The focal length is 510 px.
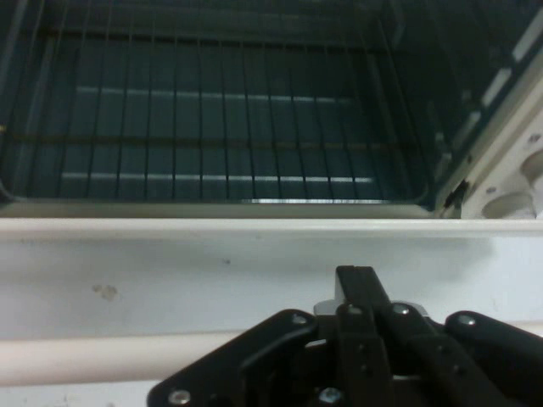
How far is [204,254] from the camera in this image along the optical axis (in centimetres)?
46.9

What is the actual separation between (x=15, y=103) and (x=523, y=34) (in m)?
0.43

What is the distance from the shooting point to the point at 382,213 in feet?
1.48

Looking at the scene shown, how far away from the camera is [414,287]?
0.47 metres

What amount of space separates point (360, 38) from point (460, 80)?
0.22 meters

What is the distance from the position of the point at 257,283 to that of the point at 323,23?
0.35 meters

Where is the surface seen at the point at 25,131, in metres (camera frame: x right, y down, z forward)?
(-0.232, -0.067, 0.489)

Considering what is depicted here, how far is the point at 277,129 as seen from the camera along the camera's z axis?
0.53 m

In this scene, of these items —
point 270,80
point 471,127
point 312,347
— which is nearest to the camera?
point 312,347

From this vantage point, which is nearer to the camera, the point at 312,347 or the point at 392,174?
the point at 312,347

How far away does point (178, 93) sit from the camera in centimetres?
54.6

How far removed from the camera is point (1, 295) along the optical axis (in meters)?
0.43

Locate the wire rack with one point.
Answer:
[221,143]

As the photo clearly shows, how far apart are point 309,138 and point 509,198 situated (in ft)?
0.65

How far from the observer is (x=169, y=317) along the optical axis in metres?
0.43

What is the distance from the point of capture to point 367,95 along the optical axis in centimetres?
57.4

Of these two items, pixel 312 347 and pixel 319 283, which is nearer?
pixel 312 347

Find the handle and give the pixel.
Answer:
[86,357]

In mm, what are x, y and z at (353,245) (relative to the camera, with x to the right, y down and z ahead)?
(77, 41, 488)
